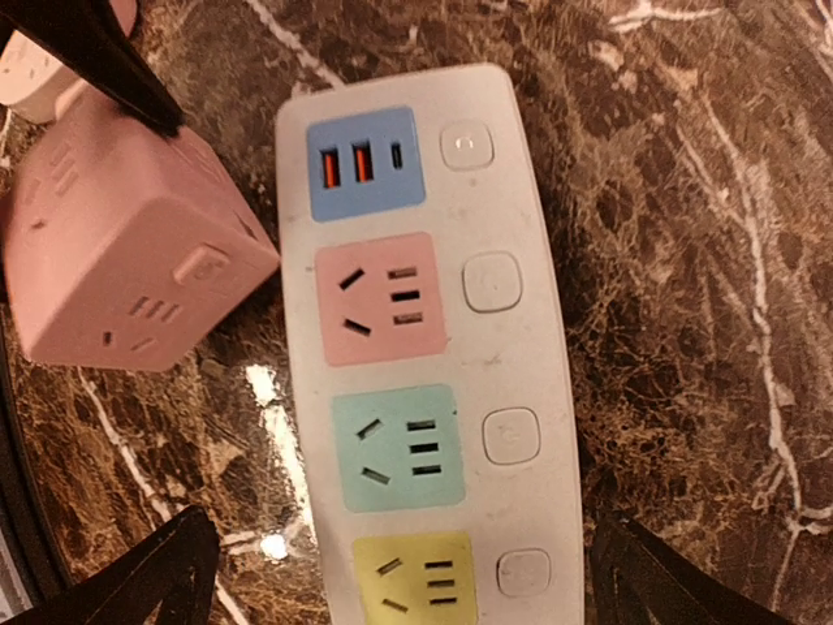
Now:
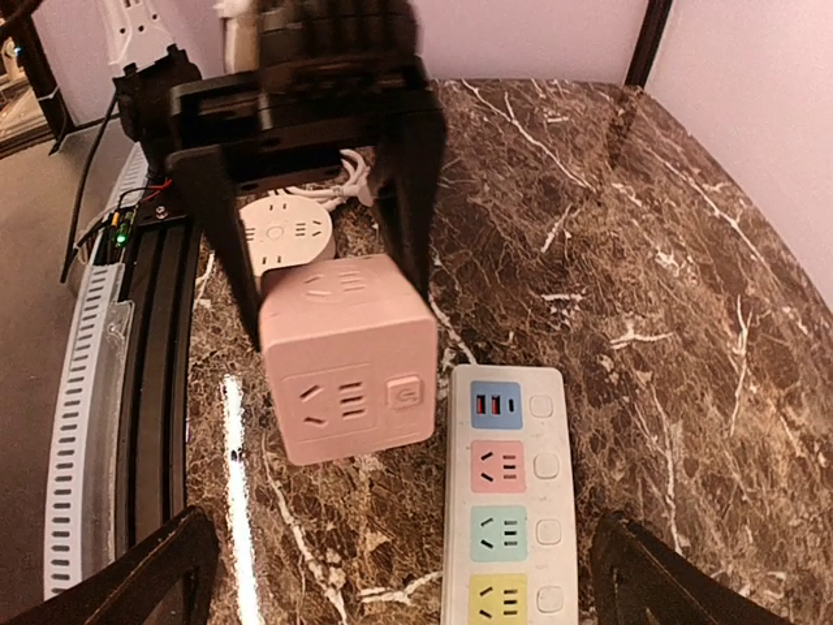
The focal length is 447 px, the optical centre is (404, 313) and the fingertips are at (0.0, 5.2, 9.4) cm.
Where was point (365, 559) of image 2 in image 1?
[216, 487]
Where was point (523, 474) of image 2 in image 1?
[440, 309]
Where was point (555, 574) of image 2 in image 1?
[530, 525]
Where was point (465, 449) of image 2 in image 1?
[304, 273]
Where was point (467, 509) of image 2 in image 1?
[325, 405]
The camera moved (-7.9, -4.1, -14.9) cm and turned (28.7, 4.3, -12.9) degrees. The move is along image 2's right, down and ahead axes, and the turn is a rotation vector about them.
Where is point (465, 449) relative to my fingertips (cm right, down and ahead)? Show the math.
Match in image 1: (304, 273)
Lens distortion: small
Without the rotation = (304, 273) rotated by (-28.7, -4.3, 12.9) degrees = (245, 479)
Parallax in x = 245 - 465 = -220 px
Pixels from centre = 245 - 404 = -159 px
Depth = (focal length * move right - pixels from centre * move ahead) / parallax = (447 * (-7.9) - (-159) * (-14.9)) / (-220) = (-3531.3 - 2369.1) / (-220) = -5900.4 / (-220) = 26.8 cm
Right of the camera ~ 3.8 cm
Down from the camera ~ 8.5 cm
From the fingertips = (right, down, depth) - fingertips = (3.8, 8.5, 26.8) - (0.0, 5.2, 9.4) = (3.8, 3.3, 17.4) cm
Would closing now pinch that exact spot? no
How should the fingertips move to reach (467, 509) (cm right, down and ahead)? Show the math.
Match in image 1: (325, 405)
Lens distortion: small
Without the rotation = (325, 405) rotated by (-28.7, -4.3, 12.9) degrees = (208, 661)
Parallax in x = 208 - 467 = -259 px
Pixels from centre = 208 - 404 = -196 px
Depth = (focal length * move right - pixels from centre * move ahead) / parallax = (447 * (-7.9) - (-196) * (-14.9)) / (-259) = (-3531.3 - 2920.4) / (-259) = -6451.7 / (-259) = 24.9 cm
Right of the camera ~ 3.8 cm
Down from the camera ~ 11.8 cm
From the fingertips = (right, down, depth) - fingertips = (3.8, 11.8, 24.9) - (0.0, 5.2, 9.4) = (3.8, 6.6, 15.5) cm
Would closing now pinch that exact spot? no
